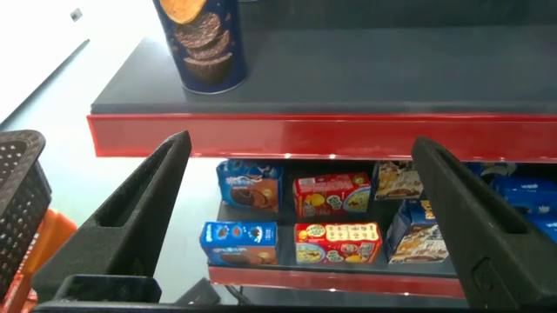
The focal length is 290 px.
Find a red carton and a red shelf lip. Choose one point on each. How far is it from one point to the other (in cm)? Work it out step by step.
Red carton: at (332, 243), depth: about 49.0 cm
Red shelf lip: at (482, 136), depth: about 23.1 cm
Gap in the image plane: about 18.0 cm
Depth gap = 49.0 - 23.1 = 25.9 cm
Straight-line distance = sqrt(gap in the image plane^2 + depth gap^2) = sqrt(18.0^2 + 25.9^2) = 31.5 cm
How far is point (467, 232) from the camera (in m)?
0.088
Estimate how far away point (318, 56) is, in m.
0.284
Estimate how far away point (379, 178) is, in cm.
57.3
